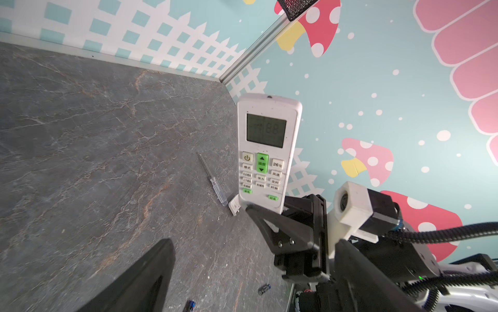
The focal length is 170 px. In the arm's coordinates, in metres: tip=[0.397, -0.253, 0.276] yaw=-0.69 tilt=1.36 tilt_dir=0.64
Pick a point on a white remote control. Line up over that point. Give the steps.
White remote control: pixel (268, 114)
Going straight down, the gripper lands at: (89, 302)
Error right in the picture: about -0.005 m (as if seen from straight overhead; perspective puts the point's pixel right of the landing spot)
Error up in the picture: about 0.091 m
Picture right, in the arm's axes = (cos(yaw), sin(yaw)) = (cos(-0.69), sin(-0.69)) = (0.771, -0.637)
Picture up, in the arm's axes = (-sin(yaw), cos(yaw)) = (0.637, 0.771)
Move = error right * picture right + error up * picture up = -0.005 * (0.771, -0.637) + 0.091 * (0.637, 0.771) = (0.054, 0.073) m
Goal = tip + move = (0.397, -0.253) + (0.054, 0.073) = (0.451, -0.180) m
Length of the move = sqrt(0.054^2 + 0.073^2) = 0.091 m
Lined up already (within 0.02 m)? 0.091 >= 0.02, so no
